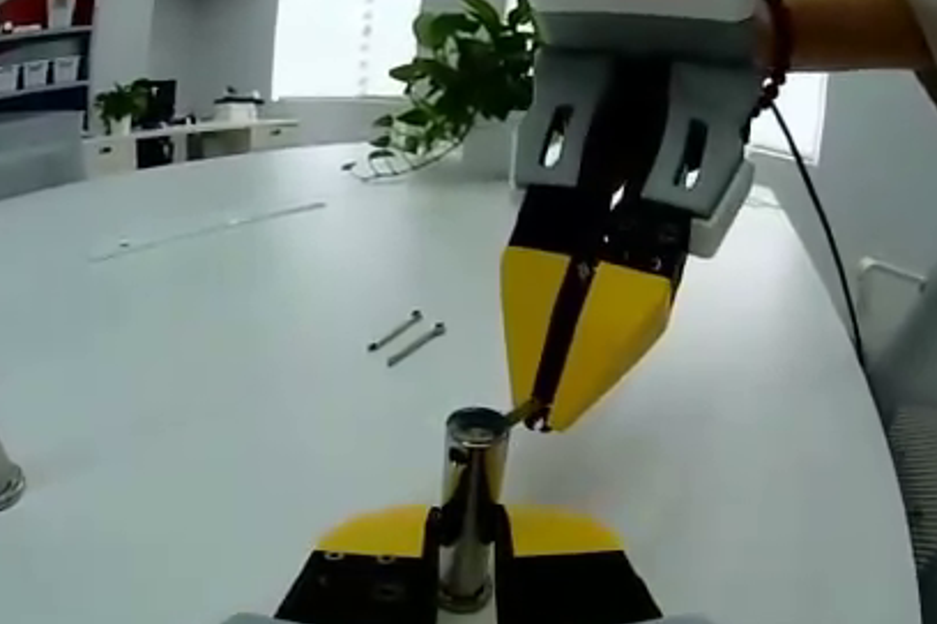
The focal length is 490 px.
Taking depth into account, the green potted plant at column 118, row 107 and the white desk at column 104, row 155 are 615 mm apart.
